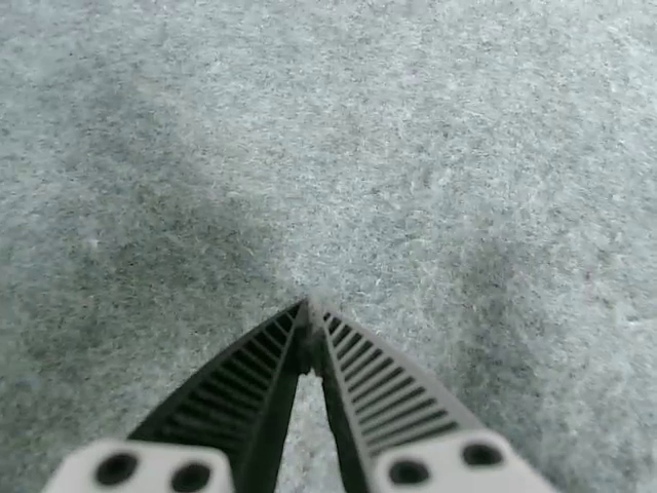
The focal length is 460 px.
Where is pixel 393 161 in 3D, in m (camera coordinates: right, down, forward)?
(0.031, -0.040, 0.221)

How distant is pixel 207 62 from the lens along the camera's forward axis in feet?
0.769

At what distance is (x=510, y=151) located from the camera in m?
0.229

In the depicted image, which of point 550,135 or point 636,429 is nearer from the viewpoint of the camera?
point 636,429

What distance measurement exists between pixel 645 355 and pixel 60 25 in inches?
12.41

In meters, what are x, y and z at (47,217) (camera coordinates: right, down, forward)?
(-0.117, -0.012, 0.194)

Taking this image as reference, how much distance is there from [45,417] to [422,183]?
179 millimetres

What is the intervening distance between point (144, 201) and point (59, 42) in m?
0.102

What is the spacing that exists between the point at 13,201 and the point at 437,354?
0.614ft

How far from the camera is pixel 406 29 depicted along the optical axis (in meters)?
0.256

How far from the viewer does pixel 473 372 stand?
18.5cm

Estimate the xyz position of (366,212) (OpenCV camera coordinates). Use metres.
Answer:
(0.017, -0.015, 0.208)

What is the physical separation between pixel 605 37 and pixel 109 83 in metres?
0.274

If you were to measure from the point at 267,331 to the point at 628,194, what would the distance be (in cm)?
20.2

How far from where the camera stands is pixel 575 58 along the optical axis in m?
0.260

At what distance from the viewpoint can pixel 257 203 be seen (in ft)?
0.673

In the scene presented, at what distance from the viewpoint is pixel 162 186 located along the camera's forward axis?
20.5 centimetres

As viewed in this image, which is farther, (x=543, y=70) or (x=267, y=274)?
(x=543, y=70)

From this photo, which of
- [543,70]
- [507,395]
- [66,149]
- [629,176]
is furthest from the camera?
[543,70]

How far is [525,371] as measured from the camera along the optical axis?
188 mm

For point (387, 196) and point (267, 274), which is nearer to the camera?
point (267, 274)

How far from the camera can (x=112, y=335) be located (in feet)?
0.584

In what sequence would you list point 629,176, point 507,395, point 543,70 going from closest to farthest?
1. point 507,395
2. point 629,176
3. point 543,70
